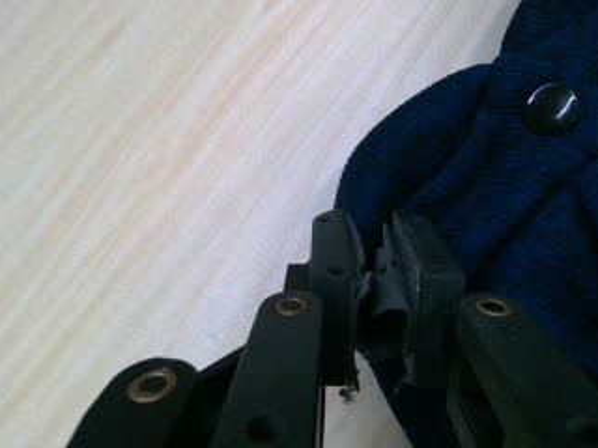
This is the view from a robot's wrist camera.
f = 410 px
Calculate the distance from the point at (456, 374) to the point at (410, 157). Answer in inches. A rough figure will do.
2 in

Are the camera and the point at (410, 157) separated by more than 6.4 in? True or false?
false

Which of these two is further from the camera: the point at (456, 374), the point at (419, 84)?
the point at (419, 84)

Estimate the distance between the camera and the point at (531, 215). Answer in inches. A rough figure will do.
3 in

What's the camera depth reading for the point at (341, 30), in inches? A rough figure will do.
6 in

Tell me the distance from the viewpoint to the point at (595, 219). Answer in inches. A rough figure will do.
3 in

What is the depth value of the point at (428, 71), in inches? A rough figure will do.
5 in

Give an estimate of the distance between the point at (531, 215) and the point at (428, 71). Answer in inches. A rough figure will do.
3 in

